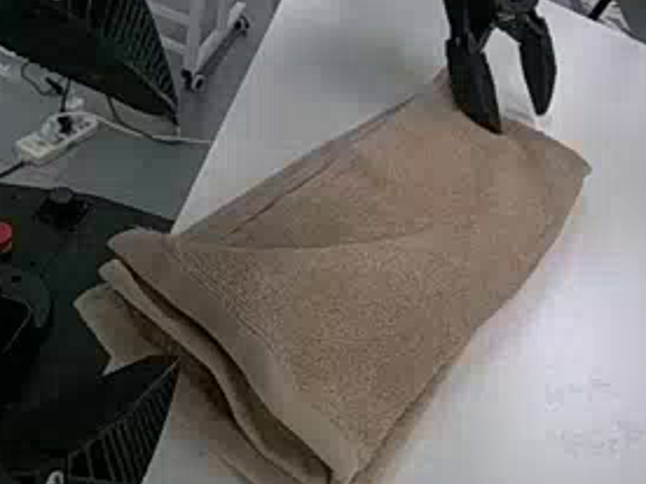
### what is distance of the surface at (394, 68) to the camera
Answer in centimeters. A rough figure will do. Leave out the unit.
50

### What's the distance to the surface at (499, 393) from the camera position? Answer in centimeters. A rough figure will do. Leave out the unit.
30

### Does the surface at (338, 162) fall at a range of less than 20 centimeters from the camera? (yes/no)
no

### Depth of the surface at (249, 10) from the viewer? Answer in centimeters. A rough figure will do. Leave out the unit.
202

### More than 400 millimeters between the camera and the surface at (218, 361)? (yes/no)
no

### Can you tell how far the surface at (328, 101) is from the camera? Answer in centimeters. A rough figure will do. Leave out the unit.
43

